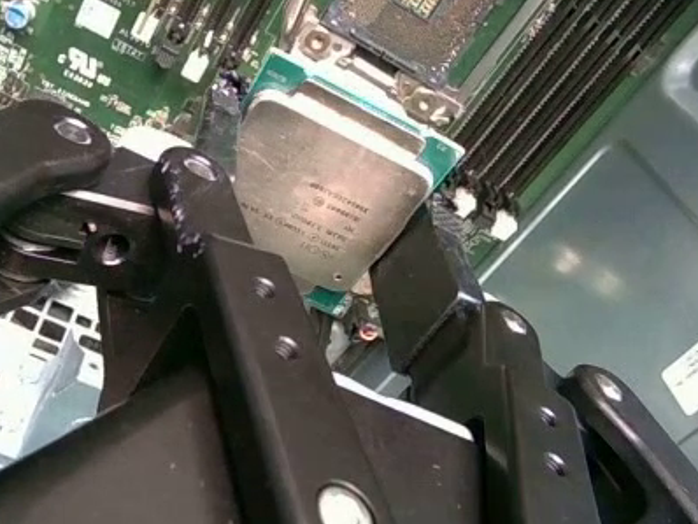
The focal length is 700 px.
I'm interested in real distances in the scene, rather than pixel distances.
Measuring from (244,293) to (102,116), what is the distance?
0.202 meters

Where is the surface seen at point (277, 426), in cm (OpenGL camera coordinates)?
(-0.7, -1.6, -6.8)

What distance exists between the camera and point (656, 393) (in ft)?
0.686

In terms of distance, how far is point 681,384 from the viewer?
0.204m

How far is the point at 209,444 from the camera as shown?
7.1cm

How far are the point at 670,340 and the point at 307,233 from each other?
0.121m

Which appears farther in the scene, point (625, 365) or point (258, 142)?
point (625, 365)

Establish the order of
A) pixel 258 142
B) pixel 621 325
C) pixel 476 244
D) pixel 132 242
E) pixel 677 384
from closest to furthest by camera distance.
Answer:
pixel 132 242 → pixel 258 142 → pixel 677 384 → pixel 621 325 → pixel 476 244

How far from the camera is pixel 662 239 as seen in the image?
23.2 centimetres

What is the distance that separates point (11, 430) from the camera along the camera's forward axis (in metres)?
0.254

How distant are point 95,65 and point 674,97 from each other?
208 mm

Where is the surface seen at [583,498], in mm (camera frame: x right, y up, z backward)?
(28, -28, -88)

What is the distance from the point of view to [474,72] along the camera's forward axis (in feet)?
0.845

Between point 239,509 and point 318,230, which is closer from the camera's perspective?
point 239,509

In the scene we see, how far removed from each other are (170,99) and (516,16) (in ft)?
0.422

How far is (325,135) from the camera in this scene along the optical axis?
0.451 feet

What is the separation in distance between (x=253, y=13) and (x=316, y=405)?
19.4 centimetres

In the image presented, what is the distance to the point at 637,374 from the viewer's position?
218 mm

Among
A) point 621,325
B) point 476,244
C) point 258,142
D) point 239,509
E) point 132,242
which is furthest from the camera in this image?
point 476,244

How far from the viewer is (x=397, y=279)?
0.150m

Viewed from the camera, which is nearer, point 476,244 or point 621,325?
point 621,325

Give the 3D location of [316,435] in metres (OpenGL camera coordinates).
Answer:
(-0.003, -0.017, -0.070)

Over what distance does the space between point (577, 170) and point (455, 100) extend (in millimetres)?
58
